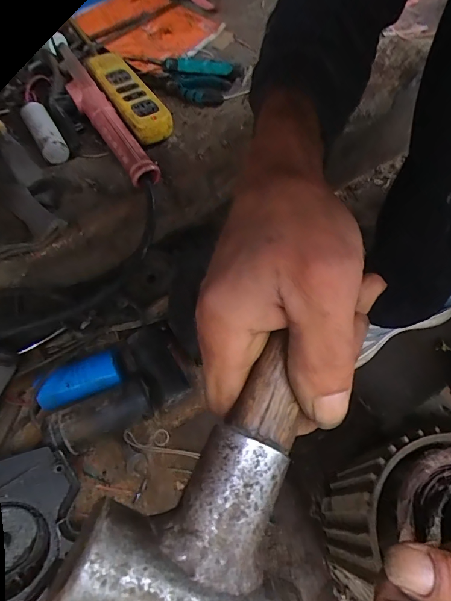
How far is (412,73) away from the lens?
1.979 feet

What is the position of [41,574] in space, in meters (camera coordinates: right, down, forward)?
(-0.191, 0.285, 0.366)

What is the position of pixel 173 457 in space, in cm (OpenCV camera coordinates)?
(-6.5, 19.7, 44.0)

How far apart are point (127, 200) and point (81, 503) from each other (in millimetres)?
392

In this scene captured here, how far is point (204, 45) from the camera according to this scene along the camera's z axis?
64.5 cm

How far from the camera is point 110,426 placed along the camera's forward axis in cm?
41.8

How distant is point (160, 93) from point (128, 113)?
11.0cm

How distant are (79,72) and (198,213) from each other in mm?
283

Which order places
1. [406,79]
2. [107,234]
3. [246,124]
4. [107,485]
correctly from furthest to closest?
[406,79] > [246,124] > [107,234] > [107,485]

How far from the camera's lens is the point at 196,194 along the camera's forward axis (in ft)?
1.685

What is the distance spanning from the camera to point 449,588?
0.157 metres

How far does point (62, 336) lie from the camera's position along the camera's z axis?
0.507m

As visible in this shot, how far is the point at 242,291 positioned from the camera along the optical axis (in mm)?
140

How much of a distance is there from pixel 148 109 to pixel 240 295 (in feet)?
1.520

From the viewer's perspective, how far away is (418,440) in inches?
11.75

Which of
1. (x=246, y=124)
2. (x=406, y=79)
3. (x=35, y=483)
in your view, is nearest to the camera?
(x=35, y=483)

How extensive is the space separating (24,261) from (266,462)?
0.409 meters

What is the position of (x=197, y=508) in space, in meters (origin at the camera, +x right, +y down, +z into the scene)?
(-0.010, 0.078, 0.131)

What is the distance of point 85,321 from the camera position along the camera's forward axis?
0.474 m

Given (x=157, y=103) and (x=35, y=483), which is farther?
(x=157, y=103)

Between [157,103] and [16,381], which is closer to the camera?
[16,381]

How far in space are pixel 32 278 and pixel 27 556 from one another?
31.3 cm

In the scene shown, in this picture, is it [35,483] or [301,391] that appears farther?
[35,483]
